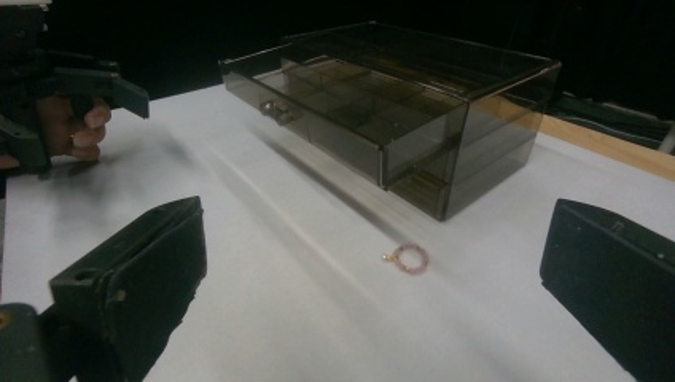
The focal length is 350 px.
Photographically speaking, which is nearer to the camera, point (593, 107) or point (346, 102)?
point (346, 102)

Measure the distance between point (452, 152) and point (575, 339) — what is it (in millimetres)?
136

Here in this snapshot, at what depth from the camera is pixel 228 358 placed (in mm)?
198

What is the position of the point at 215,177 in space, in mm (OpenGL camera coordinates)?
(-121, 13, -345)

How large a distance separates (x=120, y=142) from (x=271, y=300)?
0.311m

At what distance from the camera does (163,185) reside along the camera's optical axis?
337mm

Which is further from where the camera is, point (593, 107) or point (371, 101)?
point (593, 107)

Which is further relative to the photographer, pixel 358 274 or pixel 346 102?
pixel 346 102

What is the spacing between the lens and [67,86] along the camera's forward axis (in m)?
0.298

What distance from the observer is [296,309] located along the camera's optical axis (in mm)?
223

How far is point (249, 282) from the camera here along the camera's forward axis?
0.241 metres

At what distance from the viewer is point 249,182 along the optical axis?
1.106 ft

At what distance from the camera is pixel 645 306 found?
64 mm

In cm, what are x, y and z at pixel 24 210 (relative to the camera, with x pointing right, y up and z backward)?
(-28.3, -1.8, -31.1)

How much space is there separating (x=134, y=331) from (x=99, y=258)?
1.5 cm

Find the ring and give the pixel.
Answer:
(409, 260)

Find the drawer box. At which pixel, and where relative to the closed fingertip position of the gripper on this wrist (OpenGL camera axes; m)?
(398, 104), offset (0.038, 0.072, -0.149)

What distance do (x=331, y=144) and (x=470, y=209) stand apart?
0.142m

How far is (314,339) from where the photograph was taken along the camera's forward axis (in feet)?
0.675
